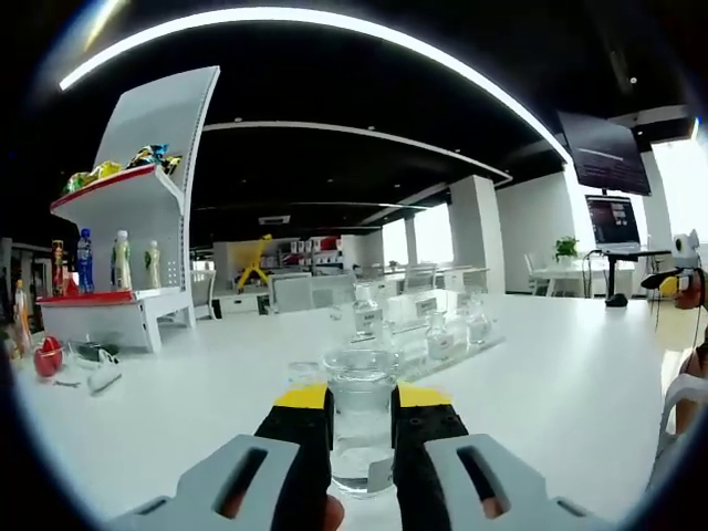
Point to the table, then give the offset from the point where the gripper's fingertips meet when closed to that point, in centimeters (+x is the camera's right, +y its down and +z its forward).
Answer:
(221, 398), offset (-21.5, 15.2, 15.1)

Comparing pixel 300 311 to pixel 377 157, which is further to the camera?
pixel 377 157

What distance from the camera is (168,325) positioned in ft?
2.447

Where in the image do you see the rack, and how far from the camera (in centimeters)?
[451, 360], 37.8 centimeters

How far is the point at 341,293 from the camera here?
1.234 meters

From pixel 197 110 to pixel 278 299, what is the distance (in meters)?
1.039

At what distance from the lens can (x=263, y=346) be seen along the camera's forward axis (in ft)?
1.804

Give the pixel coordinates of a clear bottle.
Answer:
(361,426)

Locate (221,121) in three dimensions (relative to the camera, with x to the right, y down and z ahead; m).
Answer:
(-1.680, -1.779, 2.022)

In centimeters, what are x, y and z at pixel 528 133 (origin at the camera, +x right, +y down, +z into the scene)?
(268.5, -218.1, 256.0)

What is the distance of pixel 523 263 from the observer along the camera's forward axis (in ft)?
14.274

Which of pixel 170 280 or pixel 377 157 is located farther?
pixel 377 157

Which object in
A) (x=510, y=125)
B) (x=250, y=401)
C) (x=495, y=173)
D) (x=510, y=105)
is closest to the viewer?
(x=250, y=401)

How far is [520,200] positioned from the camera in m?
4.288

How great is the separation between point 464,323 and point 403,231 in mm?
5585

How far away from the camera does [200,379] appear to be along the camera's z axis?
32.5cm

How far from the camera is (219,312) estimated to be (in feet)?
6.547

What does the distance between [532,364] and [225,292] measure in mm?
2787

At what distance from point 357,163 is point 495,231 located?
2.986m

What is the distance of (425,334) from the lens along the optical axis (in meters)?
0.382
